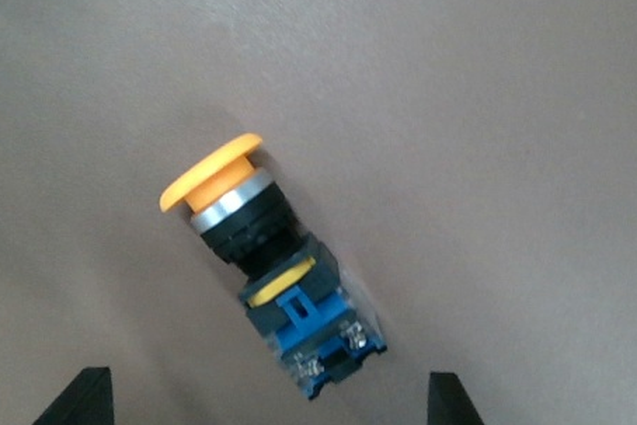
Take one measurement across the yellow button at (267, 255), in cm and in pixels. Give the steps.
True size ≈ 7.8 cm
Endpoints: (202, 161), (348, 373)
Apparent size = √((348 − 202)² + (373 − 161)²) = 257 px
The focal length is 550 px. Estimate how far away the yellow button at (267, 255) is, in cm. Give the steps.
Distance = focal length × true size / apparent size = 550 × 7.8 / 257 = 16.7 cm
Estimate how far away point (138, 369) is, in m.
0.199
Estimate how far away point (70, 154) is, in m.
0.193
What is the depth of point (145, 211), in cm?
19.4
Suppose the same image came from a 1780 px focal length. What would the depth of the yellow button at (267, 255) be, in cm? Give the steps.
Distance = focal length × true size / apparent size = 1780 × 7.8 / 257 = 54.0 cm
